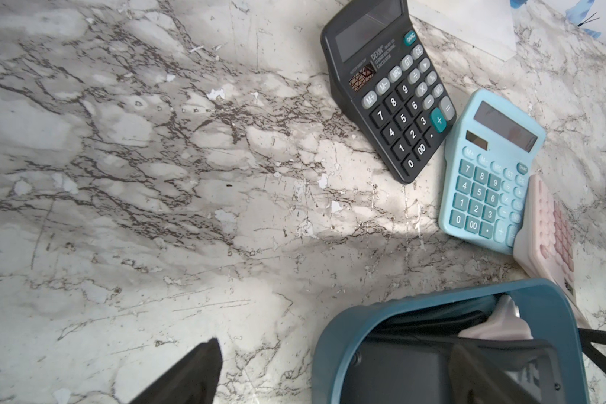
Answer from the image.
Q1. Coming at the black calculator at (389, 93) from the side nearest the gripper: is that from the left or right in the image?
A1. left

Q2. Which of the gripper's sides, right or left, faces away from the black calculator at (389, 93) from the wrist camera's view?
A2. left

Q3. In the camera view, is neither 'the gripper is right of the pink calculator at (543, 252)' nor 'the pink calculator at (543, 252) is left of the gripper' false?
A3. no

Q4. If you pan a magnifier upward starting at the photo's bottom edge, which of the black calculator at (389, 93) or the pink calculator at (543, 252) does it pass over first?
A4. the pink calculator

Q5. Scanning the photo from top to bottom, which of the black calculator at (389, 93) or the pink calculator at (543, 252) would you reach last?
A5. the pink calculator

